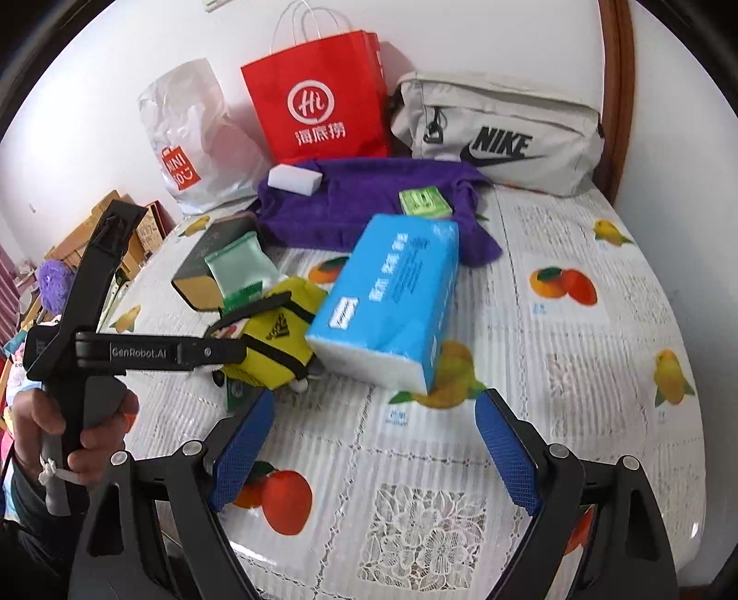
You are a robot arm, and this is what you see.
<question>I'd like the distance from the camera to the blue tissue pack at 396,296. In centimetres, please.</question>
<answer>20.4</answer>
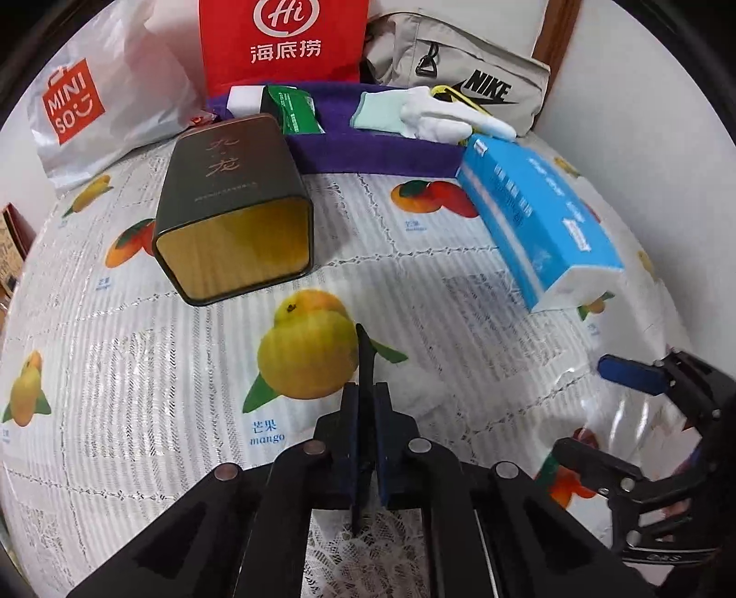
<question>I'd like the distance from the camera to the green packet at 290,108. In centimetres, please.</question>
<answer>23.0</answer>
